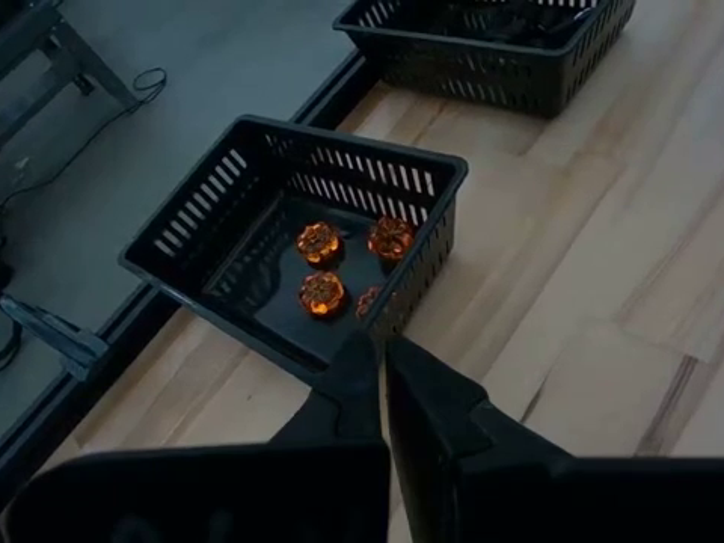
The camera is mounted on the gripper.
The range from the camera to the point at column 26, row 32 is 196.0 centimeters.
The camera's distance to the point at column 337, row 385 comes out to 7.9 centimeters.
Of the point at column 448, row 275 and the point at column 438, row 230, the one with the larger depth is the point at column 448, row 275.
